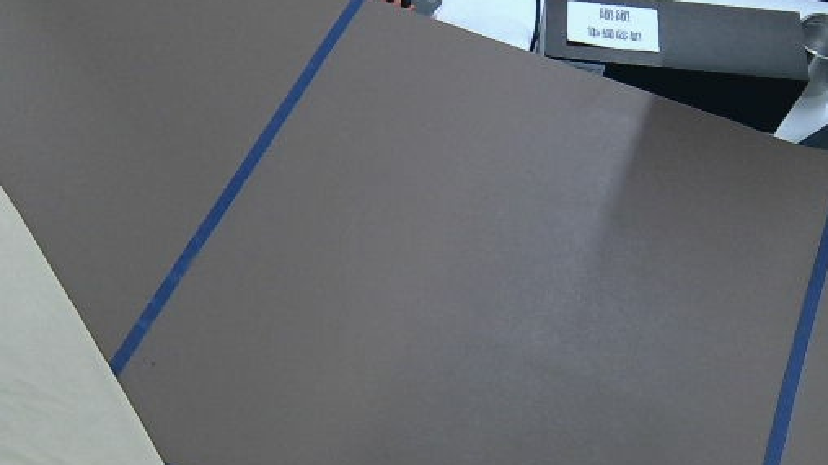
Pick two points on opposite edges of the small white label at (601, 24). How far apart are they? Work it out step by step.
Physical span ~ 7.5 cm
Edges: (568, 22), (657, 30)
Span in pixels = sqrt((657 - 568)**2 + (30 - 22)**2) = 89 px
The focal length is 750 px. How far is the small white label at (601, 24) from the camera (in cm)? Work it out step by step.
Distance from the camera = focal length * physical span / span in pixels = 750 * 7.5 / 89 = 63.2 cm
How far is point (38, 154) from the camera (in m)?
0.534
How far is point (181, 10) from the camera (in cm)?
59.3
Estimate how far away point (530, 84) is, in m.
0.577
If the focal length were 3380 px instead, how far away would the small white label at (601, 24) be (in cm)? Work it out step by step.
Distance from the camera = focal length * physical span / span in pixels = 3380 * 7.5 / 89 = 284.8 cm
